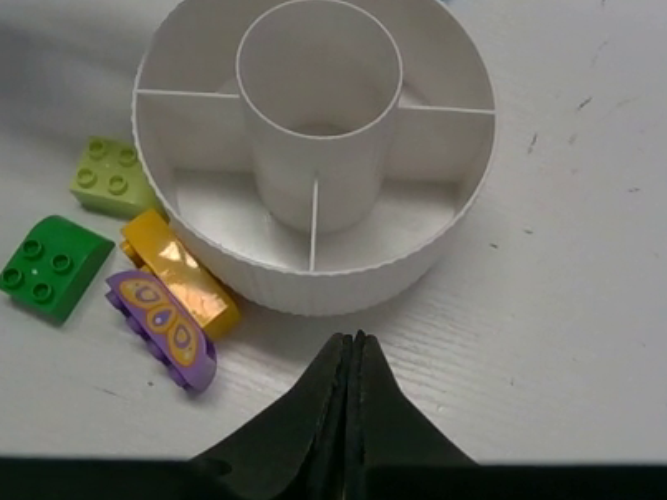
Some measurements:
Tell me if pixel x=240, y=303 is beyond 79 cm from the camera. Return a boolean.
False
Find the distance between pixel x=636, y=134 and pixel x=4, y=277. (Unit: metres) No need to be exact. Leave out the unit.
0.35
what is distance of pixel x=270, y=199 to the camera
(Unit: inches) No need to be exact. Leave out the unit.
12
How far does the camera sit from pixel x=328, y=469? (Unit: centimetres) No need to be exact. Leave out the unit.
8
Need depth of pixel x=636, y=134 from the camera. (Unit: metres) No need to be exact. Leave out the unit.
0.38
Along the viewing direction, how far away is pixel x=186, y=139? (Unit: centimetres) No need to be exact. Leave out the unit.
29
